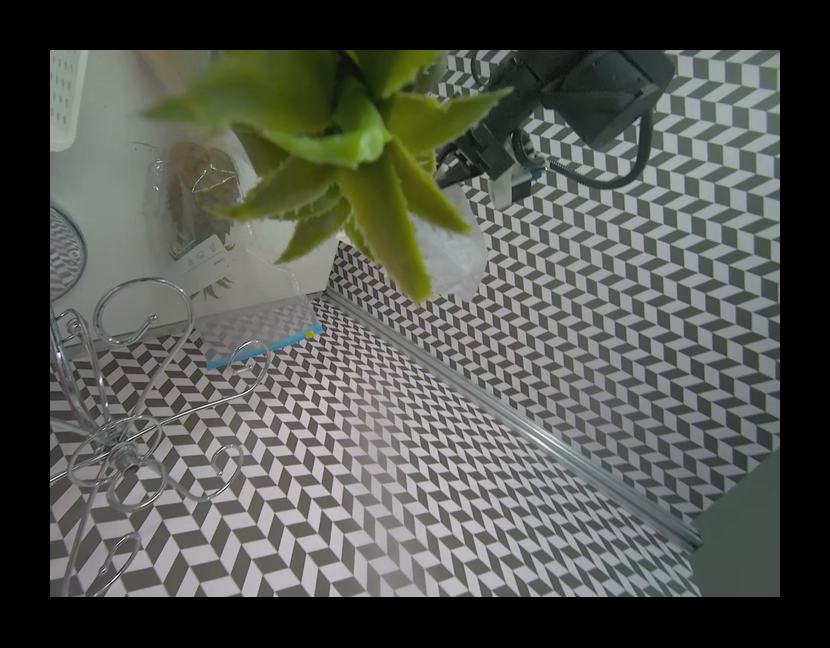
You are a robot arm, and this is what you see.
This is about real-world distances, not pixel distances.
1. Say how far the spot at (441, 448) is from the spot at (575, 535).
249 millimetres
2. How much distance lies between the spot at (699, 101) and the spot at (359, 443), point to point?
763 millimetres
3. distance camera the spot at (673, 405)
648 millimetres
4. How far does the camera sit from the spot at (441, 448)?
601 millimetres
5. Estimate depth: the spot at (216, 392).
472 millimetres
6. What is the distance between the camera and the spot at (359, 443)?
523 millimetres
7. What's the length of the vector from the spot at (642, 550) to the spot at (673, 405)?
250 millimetres
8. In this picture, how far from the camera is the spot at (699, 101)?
557 millimetres
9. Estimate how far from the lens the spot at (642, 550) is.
628 millimetres
